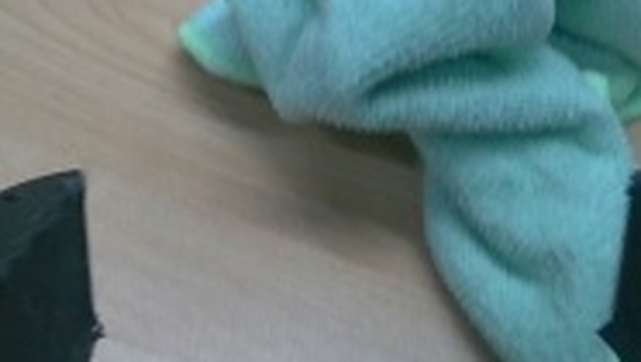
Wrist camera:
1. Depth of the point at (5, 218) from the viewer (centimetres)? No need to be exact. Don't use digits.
eight centimetres
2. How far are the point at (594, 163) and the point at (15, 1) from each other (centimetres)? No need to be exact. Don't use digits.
nineteen centimetres
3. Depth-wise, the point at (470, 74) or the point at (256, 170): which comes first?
the point at (470, 74)
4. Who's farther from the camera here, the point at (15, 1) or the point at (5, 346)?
the point at (15, 1)
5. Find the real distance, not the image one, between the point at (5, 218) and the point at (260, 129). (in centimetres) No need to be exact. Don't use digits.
thirteen centimetres
